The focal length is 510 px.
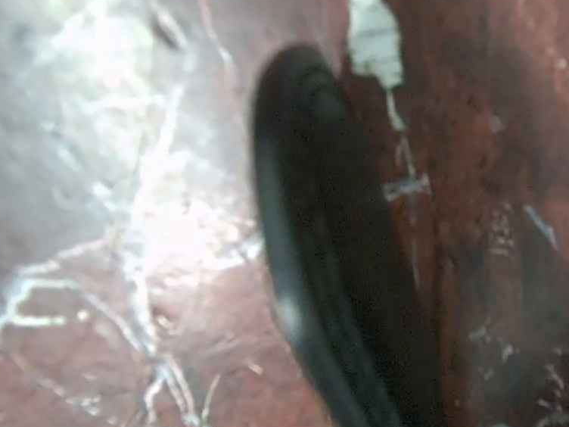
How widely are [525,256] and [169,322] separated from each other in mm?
54

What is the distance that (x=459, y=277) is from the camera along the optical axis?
0.072 meters

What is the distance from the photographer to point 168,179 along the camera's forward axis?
0.073 meters

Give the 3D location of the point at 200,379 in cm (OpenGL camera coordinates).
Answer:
(-1.2, -2.5, -9.0)

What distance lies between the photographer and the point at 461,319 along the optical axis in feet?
0.249

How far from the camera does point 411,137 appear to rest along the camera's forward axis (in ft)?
0.207

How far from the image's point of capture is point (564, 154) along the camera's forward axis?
0.060m

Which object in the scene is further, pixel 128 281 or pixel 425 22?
pixel 128 281

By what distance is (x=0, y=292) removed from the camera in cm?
8.7

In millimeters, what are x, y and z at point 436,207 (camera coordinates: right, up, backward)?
(21, 1, -67)

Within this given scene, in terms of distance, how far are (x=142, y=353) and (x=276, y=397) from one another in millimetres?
22

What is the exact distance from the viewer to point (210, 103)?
0.066m

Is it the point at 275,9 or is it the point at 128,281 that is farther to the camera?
the point at 128,281

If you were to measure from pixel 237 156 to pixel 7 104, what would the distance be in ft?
0.086

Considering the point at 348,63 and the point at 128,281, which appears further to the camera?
the point at 128,281

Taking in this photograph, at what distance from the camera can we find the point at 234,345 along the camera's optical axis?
0.086 meters

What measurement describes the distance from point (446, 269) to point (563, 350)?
0.026 meters

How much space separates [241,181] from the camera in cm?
7.1

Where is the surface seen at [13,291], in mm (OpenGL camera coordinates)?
(-36, -10, -87)
